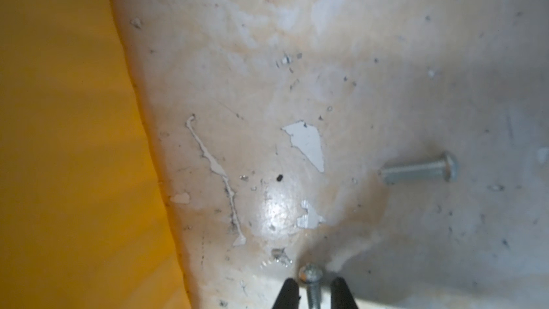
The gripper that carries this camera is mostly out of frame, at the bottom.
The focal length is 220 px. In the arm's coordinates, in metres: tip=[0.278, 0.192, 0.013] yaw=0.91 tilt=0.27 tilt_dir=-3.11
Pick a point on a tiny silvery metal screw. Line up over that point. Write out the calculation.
Tiny silvery metal screw: pixel (310, 272)
Where the gripper would land: (313, 290)
Offset right in the image ≈ -0.002 m
Offset up in the image ≈ 0.007 m
Image right, in the arm's axes = (cos(yaw), sin(yaw)) = (cos(0.91), sin(0.91)) = (0.614, 0.790)
Image up, in the arm's axes = (-sin(yaw), cos(yaw)) = (-0.790, 0.614)
Move = offset right * image right + offset up * image up = -0.002 * (0.614, 0.790) + 0.007 * (-0.790, 0.614) = (-0.007, 0.003) m
Goal = tip + move = (0.278, 0.192) + (-0.007, 0.003) = (0.271, 0.195) m
Distance to move = sqrt((-0.007)^2 + 0.003^2) = 0.008 m
Already lined up (within 0.02 m)? 0.008 < 0.02, so yes
